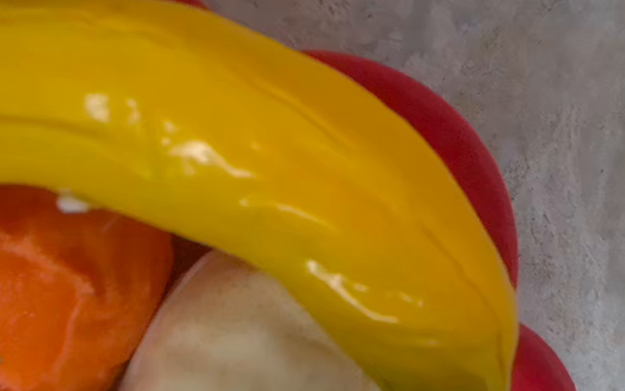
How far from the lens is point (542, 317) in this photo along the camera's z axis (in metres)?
0.194

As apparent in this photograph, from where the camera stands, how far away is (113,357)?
0.128m

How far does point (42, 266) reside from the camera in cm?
11.6

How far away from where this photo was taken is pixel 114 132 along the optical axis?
2.80 inches

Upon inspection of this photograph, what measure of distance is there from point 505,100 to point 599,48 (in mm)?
41

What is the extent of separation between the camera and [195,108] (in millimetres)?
70

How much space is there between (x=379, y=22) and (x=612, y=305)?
0.137 m

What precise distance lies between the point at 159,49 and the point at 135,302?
0.068 metres

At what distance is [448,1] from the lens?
16.6cm

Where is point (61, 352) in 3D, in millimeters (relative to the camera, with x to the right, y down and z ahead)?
(-44, 26, 122)

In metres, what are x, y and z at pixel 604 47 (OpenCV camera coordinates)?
(0.105, -0.049, 0.172)

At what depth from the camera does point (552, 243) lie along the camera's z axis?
0.188 meters

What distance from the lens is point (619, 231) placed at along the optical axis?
0.619 ft

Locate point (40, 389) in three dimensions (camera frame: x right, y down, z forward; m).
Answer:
(-0.048, 0.033, 0.124)

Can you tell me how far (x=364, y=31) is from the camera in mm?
167
